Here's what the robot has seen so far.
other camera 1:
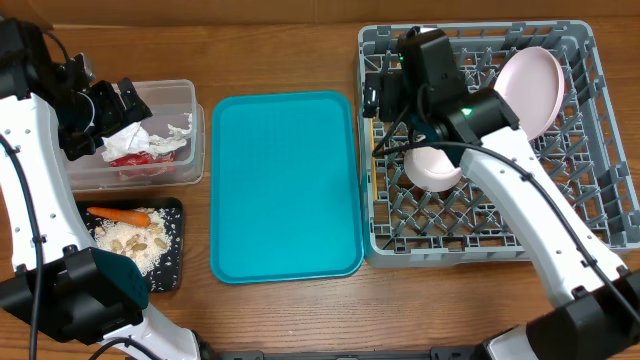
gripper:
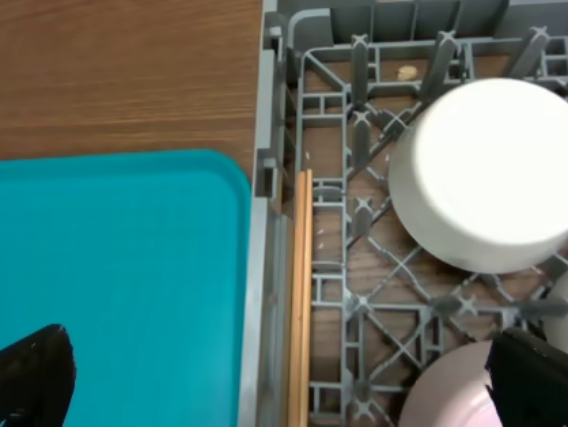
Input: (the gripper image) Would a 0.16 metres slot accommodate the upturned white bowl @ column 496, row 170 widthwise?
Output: Yes.
